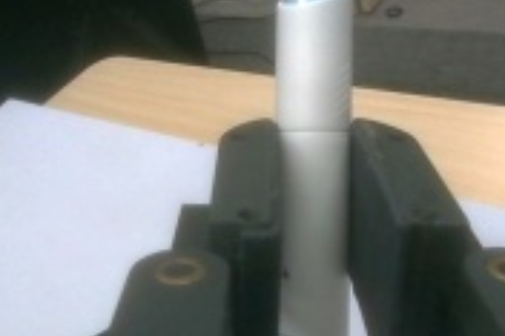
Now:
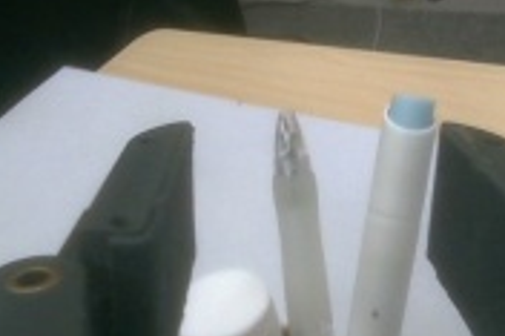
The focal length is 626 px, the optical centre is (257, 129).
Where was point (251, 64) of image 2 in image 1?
[213, 98]
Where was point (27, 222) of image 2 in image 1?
out of view
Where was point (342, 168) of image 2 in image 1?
hidden
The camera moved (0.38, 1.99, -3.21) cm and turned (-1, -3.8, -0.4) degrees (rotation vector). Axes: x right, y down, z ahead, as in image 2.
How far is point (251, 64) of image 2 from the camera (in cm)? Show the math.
Match in image 1: (213, 98)
Lens distortion: small
Corrected for the turn = (213, 98) rotated by (1, 3.8, 0.4) degrees = (255, 87)
Parallax in y = 87 − 64 = 23 px
Pixels from centre = 87 − 129 = -42 px
Depth = (focal length × move down − pixels from centre × move ahead) ÷ parallax = (626 × 1.99 − (-42) × (-3.21)) ÷ 23 = (1245.74 − 134.82) ÷ 23 = 1110.92 ÷ 23 = 48.3 cm
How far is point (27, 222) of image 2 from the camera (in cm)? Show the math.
Match in image 1: out of view, so can't triangulate
Depth by eye ≈ 38.1 cm
